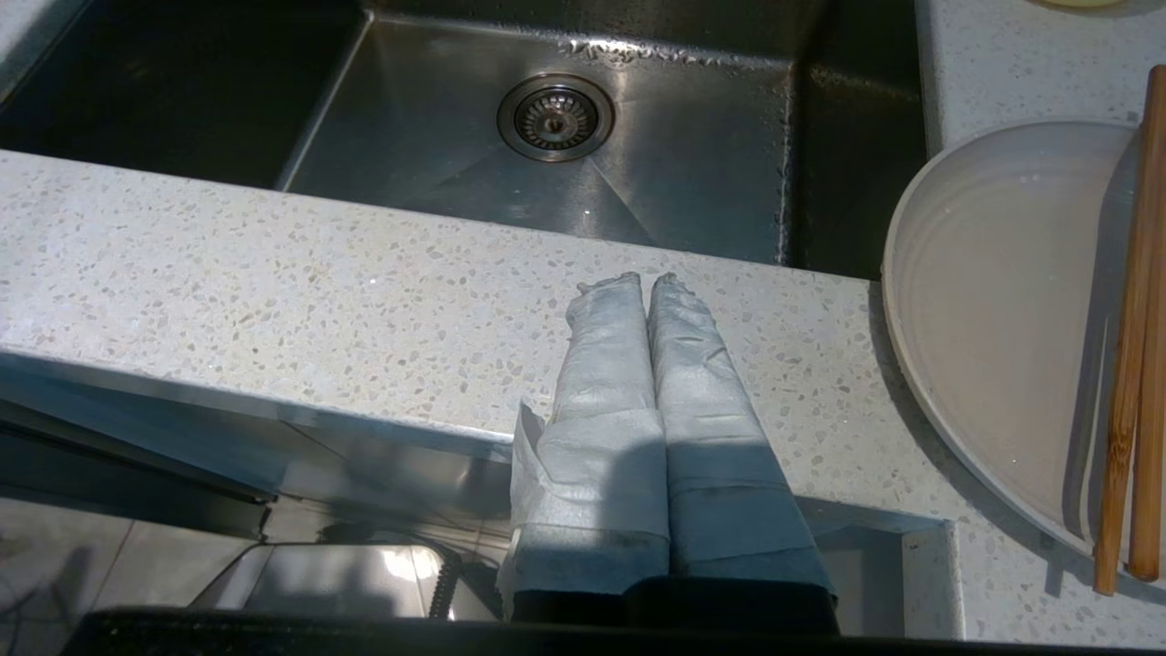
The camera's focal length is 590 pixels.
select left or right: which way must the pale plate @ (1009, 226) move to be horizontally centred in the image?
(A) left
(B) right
A
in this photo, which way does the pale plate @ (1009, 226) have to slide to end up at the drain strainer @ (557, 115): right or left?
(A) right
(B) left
B
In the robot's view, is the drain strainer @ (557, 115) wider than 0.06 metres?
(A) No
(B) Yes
B
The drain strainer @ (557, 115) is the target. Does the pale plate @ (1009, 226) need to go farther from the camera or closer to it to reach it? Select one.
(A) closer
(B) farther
B
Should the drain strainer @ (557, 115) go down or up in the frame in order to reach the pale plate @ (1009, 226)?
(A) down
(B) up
A
